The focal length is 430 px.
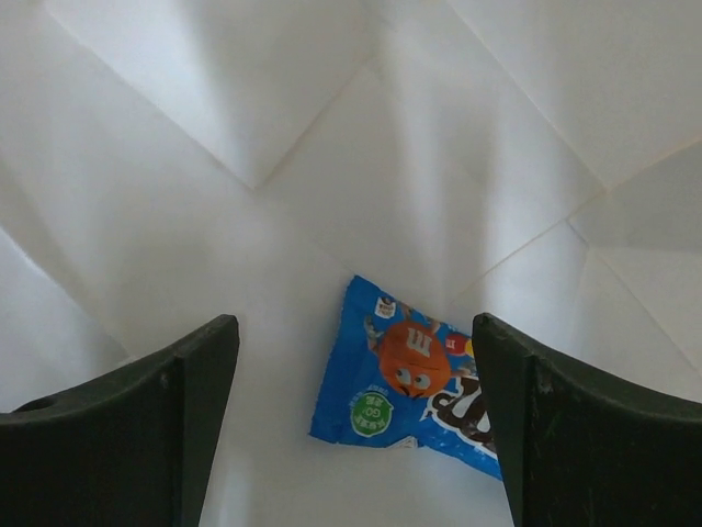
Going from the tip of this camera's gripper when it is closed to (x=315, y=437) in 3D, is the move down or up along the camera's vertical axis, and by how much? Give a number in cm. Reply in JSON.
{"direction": "down", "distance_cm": 5.1}

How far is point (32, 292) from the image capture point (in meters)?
0.14

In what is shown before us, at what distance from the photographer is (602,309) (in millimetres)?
237

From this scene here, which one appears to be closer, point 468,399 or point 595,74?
point 468,399

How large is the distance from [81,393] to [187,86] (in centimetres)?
11.7

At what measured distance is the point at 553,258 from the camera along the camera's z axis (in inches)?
8.80

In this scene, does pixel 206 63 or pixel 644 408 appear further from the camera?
pixel 206 63

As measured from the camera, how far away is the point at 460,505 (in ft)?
0.65

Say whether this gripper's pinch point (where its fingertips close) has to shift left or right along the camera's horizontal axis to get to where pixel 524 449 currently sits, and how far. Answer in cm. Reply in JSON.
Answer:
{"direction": "right", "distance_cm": 4.0}

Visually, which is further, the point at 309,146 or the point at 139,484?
the point at 309,146

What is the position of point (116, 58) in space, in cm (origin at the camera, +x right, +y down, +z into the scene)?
(-8.3, -7.2, 14.6)

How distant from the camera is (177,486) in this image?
9.6cm

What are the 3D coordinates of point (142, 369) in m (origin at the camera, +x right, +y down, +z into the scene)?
(-0.046, 0.021, 0.092)

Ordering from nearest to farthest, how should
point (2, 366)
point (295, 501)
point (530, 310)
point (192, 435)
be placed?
point (192, 435) → point (2, 366) → point (295, 501) → point (530, 310)

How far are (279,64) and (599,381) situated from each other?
150mm

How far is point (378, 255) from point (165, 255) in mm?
81

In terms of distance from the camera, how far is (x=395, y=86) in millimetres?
181

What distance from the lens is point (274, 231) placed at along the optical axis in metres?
0.17

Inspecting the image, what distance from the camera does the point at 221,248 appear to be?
15.8 centimetres

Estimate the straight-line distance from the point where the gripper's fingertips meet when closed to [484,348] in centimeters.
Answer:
4.4

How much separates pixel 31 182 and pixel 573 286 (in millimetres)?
241

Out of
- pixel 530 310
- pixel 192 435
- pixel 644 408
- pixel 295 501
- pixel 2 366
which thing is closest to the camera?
pixel 644 408

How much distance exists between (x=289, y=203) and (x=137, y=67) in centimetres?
6.9

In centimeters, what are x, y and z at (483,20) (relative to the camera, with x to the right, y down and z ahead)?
(6.0, -11.9, 20.4)

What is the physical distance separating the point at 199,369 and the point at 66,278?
0.07 meters

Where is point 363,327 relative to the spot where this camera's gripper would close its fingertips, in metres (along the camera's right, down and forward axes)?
(0.003, 0.007, 0.020)

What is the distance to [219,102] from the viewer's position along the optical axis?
157mm
